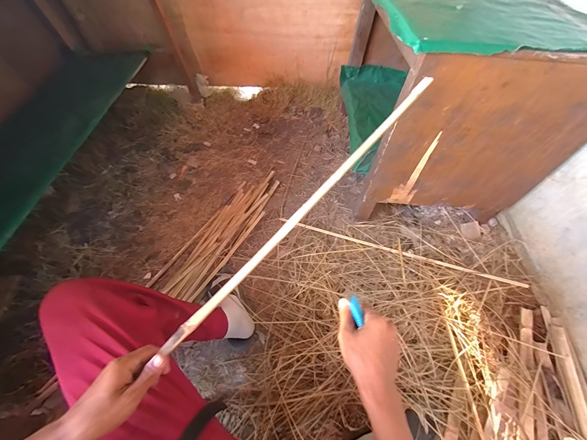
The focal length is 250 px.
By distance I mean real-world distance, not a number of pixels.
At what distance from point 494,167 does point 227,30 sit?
135.4 cm

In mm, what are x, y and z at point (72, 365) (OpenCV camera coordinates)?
(-391, 258, 446)

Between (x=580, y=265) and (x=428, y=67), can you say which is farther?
(x=580, y=265)

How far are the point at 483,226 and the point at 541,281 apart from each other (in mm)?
259

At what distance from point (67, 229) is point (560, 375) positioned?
5.388 feet

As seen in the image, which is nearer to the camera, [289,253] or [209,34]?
[289,253]

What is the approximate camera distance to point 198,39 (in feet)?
4.322

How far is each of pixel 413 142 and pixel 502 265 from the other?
1.732 ft

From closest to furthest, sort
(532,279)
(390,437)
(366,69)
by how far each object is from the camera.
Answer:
(390,437) → (532,279) → (366,69)

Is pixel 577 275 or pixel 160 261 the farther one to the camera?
pixel 160 261

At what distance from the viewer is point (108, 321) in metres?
0.501

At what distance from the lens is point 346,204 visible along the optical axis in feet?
3.471

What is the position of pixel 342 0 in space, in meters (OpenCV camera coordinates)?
(0.233, -1.039, 1.194)

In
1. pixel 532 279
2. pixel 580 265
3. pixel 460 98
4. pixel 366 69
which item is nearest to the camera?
pixel 460 98

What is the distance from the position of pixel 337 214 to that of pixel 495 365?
2.120ft

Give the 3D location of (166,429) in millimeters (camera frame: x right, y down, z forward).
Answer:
(-215, 356, 428)

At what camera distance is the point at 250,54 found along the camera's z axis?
138.7cm

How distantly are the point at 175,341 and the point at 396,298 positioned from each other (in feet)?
1.997

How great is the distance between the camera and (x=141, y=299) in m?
0.544

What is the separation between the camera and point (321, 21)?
1.260 m

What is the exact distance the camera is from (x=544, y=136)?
0.648 meters

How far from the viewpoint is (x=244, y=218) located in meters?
1.014

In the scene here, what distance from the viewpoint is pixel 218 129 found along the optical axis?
135.3 centimetres
